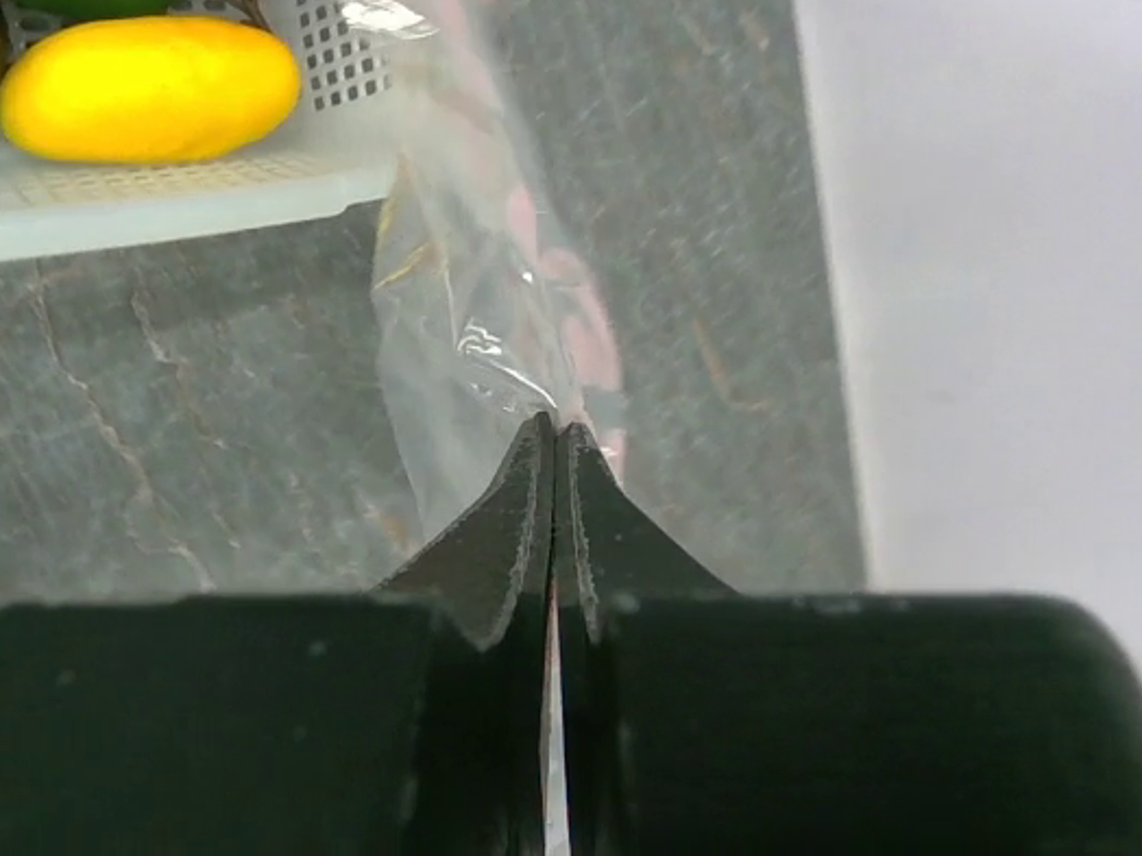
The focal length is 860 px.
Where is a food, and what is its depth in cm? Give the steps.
Position in the image: (142, 88)
Opposite edges: (149, 18), (149, 162)
Size in pixels = 162 - 18 = 144 px
Actual size ≈ 5.9 cm
Distance from the camera = focal length × actual size / size in pixels = 860 × 5.9 / 144 = 35.2 cm
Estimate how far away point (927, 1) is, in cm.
61.3
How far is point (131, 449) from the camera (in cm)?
40.5
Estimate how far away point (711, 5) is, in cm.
62.7
